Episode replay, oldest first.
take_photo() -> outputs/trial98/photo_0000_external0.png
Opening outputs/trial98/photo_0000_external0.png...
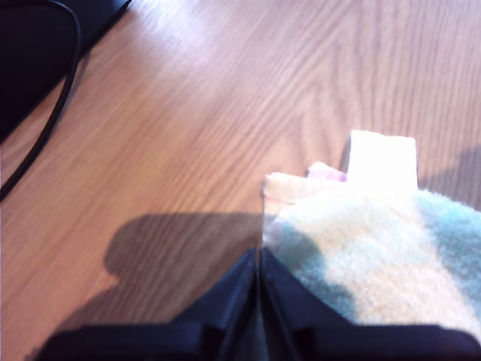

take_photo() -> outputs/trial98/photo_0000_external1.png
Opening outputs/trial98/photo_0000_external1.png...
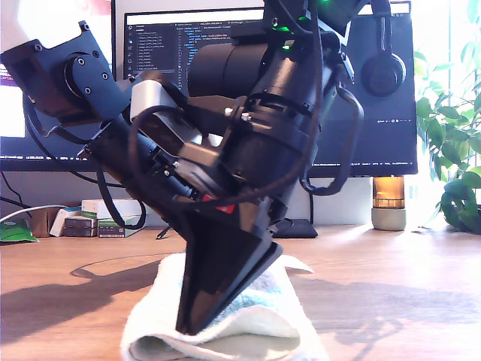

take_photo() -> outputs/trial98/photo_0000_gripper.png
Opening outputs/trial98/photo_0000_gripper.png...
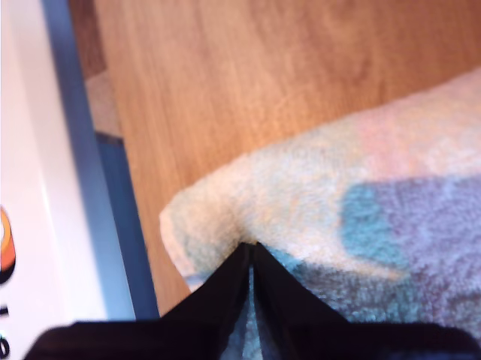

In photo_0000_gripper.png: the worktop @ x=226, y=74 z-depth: 145 millimeters.
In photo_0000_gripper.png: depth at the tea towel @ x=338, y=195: 120 millimeters.
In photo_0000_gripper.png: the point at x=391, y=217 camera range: 115 millimeters.
